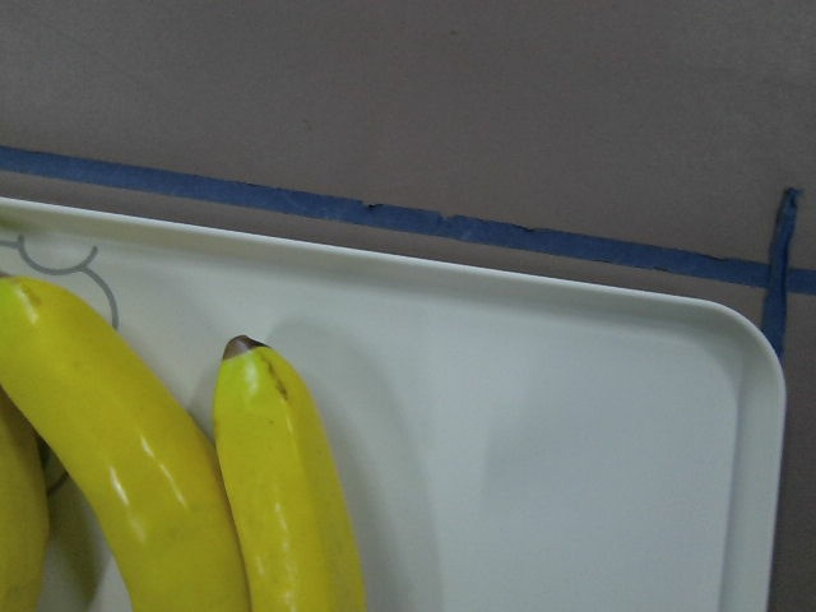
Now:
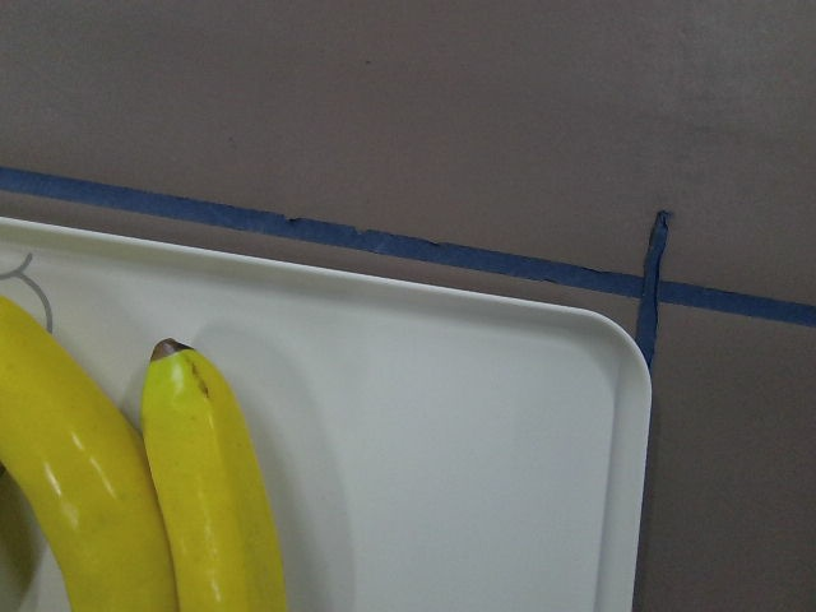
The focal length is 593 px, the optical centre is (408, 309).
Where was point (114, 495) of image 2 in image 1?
[184, 506]
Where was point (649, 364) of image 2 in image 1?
[781, 363]
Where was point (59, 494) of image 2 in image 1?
[126, 504]
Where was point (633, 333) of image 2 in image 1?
[760, 327]
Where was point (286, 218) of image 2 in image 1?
[365, 204]
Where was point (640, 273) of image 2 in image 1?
[765, 259]
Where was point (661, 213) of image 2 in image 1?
[788, 191]
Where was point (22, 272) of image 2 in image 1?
[87, 266]
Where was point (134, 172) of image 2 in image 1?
[203, 158]
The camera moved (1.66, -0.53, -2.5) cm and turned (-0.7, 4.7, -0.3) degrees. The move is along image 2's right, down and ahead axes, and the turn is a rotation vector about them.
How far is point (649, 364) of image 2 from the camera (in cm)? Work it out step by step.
Same point in image 1: (781, 363)
Lens distortion: small
Corrected for the turn = (781, 363) rotated by (0.7, -4.7, 0.3) degrees = (716, 355)
Disparity in x = 716 − 649 = 67 px
Pixels from centre = 716 − 408 = 308 px
Depth = (focal length × move right − pixels from centre × move ahead) / disparity = (593 × 1.66 − 308 × (-2.5)) / 67 = (984.38 − (-770)) / 67 = 1754.38 / 67 = 26.2 cm
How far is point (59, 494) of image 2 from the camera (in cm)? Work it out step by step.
Same point in image 1: (126, 504)
Lens distortion: small
Corrected for the turn = (126, 504) rotated by (0.7, -4.7, 0.3) degrees = (64, 503)
Disparity in y = 503 − 494 = 9 px, too small to triangulate
Estimated depth ≈ 20.0 cm
